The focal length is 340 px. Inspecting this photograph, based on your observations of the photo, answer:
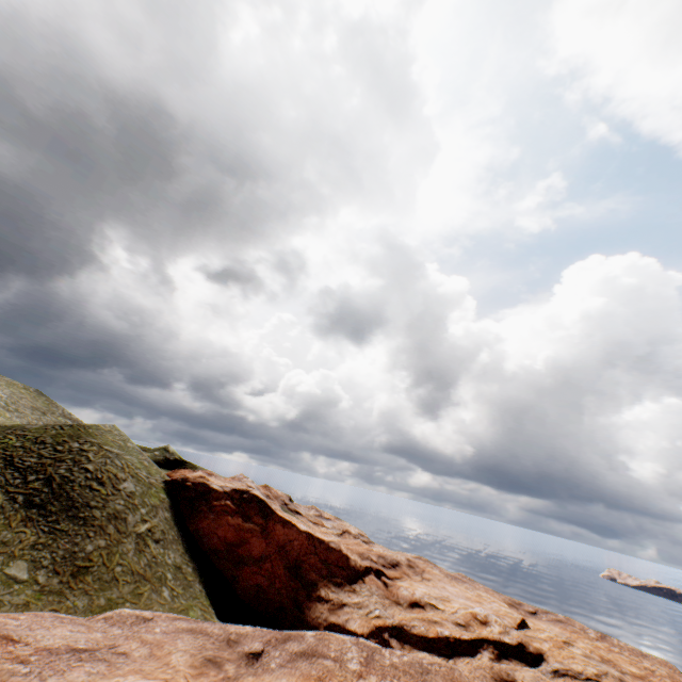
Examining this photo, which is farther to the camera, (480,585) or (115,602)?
(480,585)

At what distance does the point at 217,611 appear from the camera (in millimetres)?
28594

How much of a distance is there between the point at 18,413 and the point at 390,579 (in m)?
58.0

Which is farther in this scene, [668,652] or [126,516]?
[668,652]

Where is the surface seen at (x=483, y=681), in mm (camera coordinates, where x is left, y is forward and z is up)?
(-10091, 24188, -24150)

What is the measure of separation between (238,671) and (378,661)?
9.10 metres

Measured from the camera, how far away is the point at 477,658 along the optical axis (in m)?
30.9

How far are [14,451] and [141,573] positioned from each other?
15.7m

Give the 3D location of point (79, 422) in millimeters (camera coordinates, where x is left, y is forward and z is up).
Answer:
(46703, 60875, -14553)

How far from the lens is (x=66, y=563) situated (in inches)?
913

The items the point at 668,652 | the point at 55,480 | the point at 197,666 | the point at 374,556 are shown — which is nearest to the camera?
the point at 197,666

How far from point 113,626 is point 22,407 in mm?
50421

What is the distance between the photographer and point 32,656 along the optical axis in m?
15.4

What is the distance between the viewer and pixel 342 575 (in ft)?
128

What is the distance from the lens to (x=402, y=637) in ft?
105

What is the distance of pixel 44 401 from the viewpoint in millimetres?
61719

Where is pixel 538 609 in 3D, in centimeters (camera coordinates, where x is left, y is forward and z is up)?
(-3061, 5281, -4151)

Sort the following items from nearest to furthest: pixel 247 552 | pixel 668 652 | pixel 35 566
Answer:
1. pixel 35 566
2. pixel 247 552
3. pixel 668 652

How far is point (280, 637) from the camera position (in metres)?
22.5

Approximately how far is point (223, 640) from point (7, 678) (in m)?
10.7

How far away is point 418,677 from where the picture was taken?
71.2ft

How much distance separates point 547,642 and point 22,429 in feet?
181
